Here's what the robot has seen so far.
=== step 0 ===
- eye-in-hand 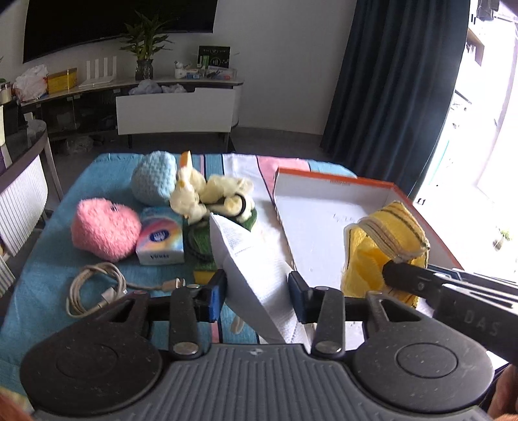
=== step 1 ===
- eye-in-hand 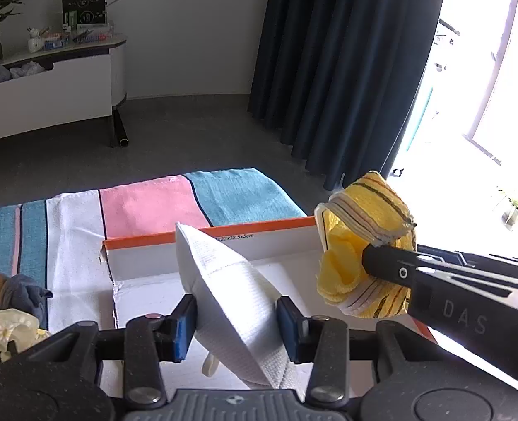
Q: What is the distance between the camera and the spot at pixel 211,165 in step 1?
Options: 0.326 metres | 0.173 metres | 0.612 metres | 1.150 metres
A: 1.150 metres
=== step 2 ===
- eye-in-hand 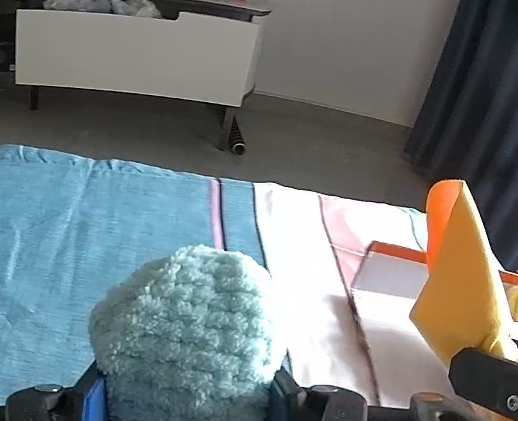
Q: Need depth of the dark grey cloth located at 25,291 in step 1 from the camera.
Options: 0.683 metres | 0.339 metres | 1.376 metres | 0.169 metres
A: 0.169 metres
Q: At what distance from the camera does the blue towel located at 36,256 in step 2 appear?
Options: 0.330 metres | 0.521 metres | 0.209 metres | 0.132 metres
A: 0.330 metres
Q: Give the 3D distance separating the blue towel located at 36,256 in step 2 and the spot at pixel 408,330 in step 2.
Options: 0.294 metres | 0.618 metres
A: 0.294 metres
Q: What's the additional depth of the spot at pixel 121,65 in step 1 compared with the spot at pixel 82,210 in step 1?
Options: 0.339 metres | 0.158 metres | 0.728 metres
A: 0.728 metres
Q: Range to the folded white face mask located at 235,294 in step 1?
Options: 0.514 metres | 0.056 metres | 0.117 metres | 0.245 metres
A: 0.117 metres
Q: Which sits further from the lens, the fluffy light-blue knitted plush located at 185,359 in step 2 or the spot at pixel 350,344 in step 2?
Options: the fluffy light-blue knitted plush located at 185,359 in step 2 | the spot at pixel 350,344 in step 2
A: the spot at pixel 350,344 in step 2
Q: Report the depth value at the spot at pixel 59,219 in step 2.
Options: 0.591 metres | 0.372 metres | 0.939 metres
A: 0.372 metres
